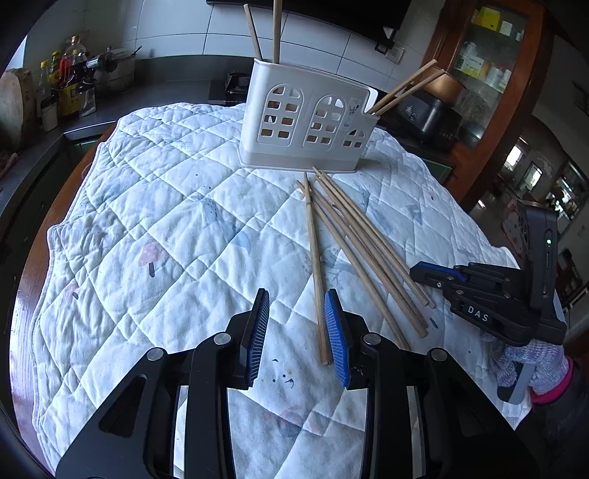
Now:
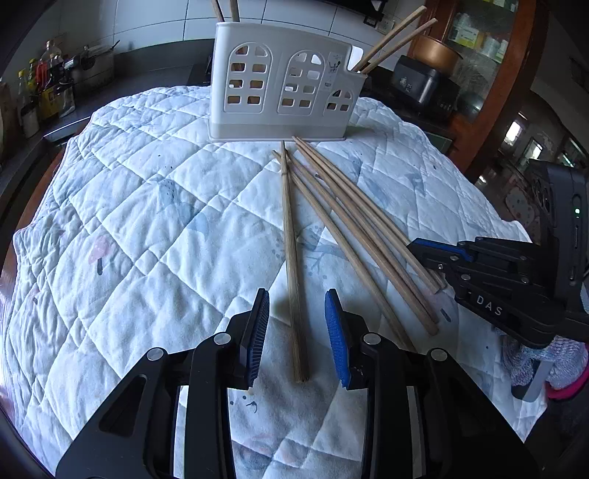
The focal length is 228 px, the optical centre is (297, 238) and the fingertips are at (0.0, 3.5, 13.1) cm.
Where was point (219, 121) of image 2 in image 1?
[252, 149]
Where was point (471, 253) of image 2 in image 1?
[464, 275]
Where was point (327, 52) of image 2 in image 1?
[348, 97]
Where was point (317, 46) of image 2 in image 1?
[341, 92]
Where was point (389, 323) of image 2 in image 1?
[389, 325]
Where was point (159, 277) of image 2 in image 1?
[211, 282]
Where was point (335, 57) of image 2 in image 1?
[355, 101]
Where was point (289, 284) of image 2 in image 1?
[316, 293]
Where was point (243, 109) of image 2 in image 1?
[273, 141]
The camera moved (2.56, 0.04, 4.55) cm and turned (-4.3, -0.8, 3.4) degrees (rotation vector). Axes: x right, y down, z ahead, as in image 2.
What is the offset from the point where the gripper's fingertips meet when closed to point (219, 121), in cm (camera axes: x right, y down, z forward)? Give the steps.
Match in image 1: (252, 149)
Lens distortion: too large to triangulate
Estimated depth ≈ 22.0 cm
Right of the camera ≈ -8.7 cm
Down from the camera ≈ -13.1 cm
Offset = (right, down, depth) - fingertips = (-8.7, -13.1, 22.0) - (0.0, 3.5, 13.1) = (-8.7, -16.6, 8.9) cm
If I closed now, would that point be between the fingertips? no
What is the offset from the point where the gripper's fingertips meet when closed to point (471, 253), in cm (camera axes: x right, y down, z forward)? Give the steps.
Match in image 1: (464, 275)
Lens distortion: too large to triangulate
Estimated depth ≈ 15.2 cm
Right of the camera ≈ 14.9 cm
Down from the camera ≈ 1.3 cm
Offset = (right, down, depth) - fingertips = (14.9, 1.3, 15.2) - (0.0, 3.5, 13.1) = (14.9, -2.2, 2.1) cm
If I closed now, would that point be between the fingertips? no
